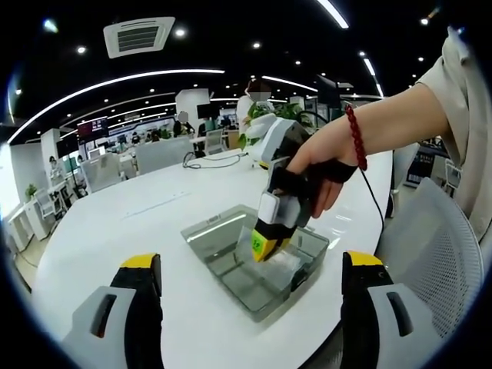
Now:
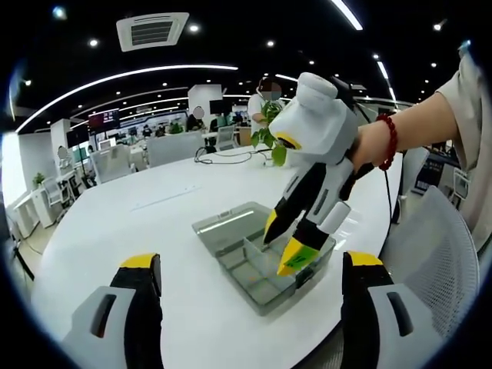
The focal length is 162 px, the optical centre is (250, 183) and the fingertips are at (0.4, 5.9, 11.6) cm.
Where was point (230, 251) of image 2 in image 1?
[219, 257]
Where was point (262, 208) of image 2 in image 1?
[251, 211]
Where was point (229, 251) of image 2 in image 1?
[219, 257]
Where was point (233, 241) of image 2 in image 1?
[222, 247]
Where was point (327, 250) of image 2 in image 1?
[320, 250]
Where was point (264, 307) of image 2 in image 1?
[257, 313]
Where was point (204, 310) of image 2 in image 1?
[196, 319]
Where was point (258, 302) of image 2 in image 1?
[251, 309]
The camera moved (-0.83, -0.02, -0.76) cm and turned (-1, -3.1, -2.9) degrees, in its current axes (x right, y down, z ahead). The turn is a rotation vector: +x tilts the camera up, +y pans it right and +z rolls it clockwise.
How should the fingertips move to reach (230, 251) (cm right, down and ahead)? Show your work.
Same point in image 1: (219, 257)
Lens distortion: small
With the camera's turn undone = (219, 257) rotated by (1, 3.1, 2.9) degrees = (225, 252)
Disparity in x = 225 - 230 = -5 px, too small to triangulate
Depth by eye ≈ 24.7 cm
Right of the camera ≈ -3.3 cm
Down from the camera ≈ 11.1 cm
Offset = (right, down, depth) - fingertips = (-3.3, 11.1, 24.7) - (0.4, 5.9, 11.6) = (-3.7, 5.2, 13.1) cm
Would the fingertips close on that exact spot? no
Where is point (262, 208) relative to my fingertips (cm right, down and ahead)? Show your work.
Same point in image 1: (251, 211)
Lens distortion: small
With the camera's turn undone = (251, 211) rotated by (1, 3.1, 2.9) degrees = (258, 208)
Disparity in x = 258 - 262 = -4 px, too small to triangulate
Depth by eye ≈ 37.0 cm
Right of the camera = (x - centre x) · depth / focal length = (262 - 250) · 37.0 / 162 = 2.7 cm
Down from the camera = (y - centre y) · depth / focal length = (208 - 183) · 37.0 / 162 = 5.7 cm
Offset = (right, down, depth) - fingertips = (2.7, 5.7, 37.0) - (0.4, 5.9, 11.6) = (2.3, -0.2, 25.4) cm
Would the fingertips close on that exact spot? no
